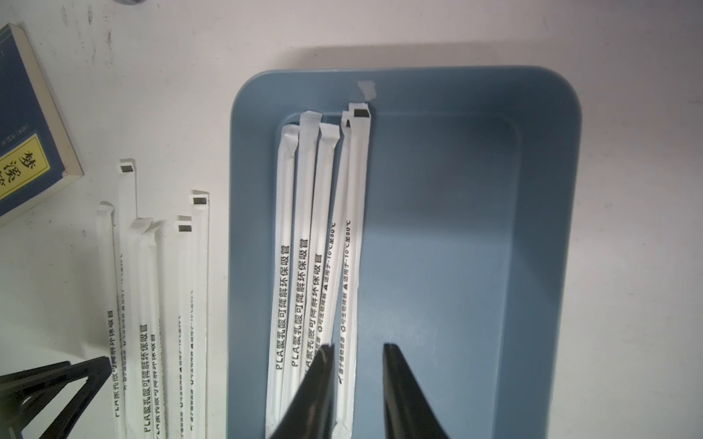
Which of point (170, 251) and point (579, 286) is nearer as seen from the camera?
point (579, 286)

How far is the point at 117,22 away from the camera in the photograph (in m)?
0.19

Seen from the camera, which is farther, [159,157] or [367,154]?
[159,157]

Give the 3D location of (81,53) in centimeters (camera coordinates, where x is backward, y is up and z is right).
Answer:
(-19.6, 12.2, -21.4)

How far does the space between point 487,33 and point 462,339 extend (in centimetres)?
18.8

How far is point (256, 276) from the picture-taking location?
0.573ft

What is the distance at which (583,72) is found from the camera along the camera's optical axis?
0.15 metres

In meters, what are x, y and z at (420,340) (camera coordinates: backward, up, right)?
(-0.173, -0.080, 0.049)

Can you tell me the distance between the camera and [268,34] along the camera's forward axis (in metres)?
0.17

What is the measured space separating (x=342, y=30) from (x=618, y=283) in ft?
0.78

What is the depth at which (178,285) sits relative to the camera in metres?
0.20

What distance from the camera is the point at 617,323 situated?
0.16m

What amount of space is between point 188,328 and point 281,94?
184mm

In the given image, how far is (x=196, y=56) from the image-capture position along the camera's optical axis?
183mm

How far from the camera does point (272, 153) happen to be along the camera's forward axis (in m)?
0.18

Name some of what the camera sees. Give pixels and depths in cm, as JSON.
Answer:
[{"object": "boxed straws", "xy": [305, 265], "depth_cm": 17.9}]

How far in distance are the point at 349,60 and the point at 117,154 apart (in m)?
0.20
